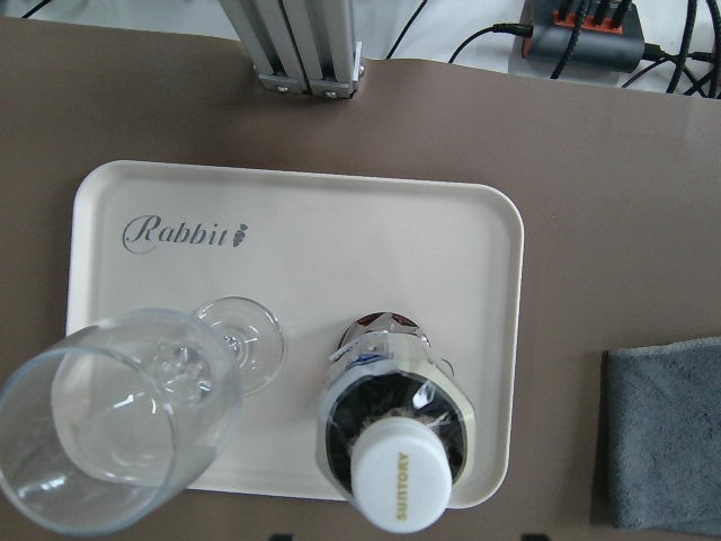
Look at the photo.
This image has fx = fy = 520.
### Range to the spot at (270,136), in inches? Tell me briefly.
14.5 inches or so.

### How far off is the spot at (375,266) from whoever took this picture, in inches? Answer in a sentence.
The spot at (375,266) sits about 14.5 inches away.

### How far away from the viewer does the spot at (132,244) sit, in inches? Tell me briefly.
Depth: 14.5 inches.

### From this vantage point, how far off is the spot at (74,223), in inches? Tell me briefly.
Roughly 14.3 inches from the viewpoint.

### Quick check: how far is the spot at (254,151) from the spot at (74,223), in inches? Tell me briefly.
5.3 inches or so.

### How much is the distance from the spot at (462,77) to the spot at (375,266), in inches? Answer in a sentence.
They're about 5.8 inches apart.

